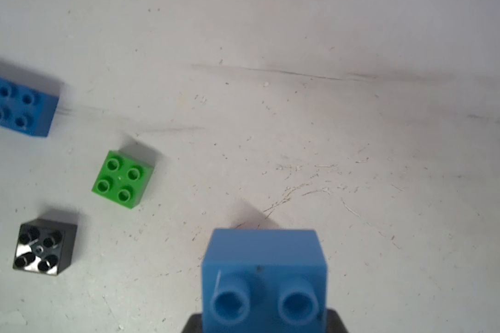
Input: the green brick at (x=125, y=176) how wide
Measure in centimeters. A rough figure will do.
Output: 3
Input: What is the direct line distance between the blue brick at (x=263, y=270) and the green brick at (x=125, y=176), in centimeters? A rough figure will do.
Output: 19
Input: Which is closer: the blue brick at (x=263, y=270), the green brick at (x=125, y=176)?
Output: blue brick
